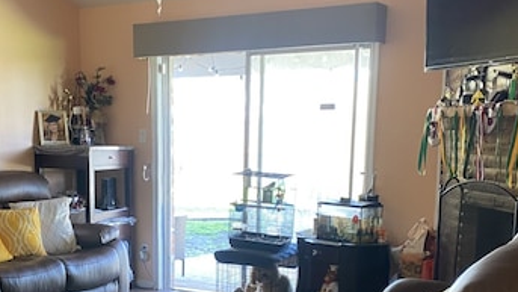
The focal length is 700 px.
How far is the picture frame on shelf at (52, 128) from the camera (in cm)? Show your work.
Opposite edges: (52, 110), (52, 145)
Actual size ≈ 29.9 cm
Apparent size = 145 - 110 = 35 px
Depth = focal length × actual size / apparent size = 700 × 29.9 / 35 = 598.0 cm
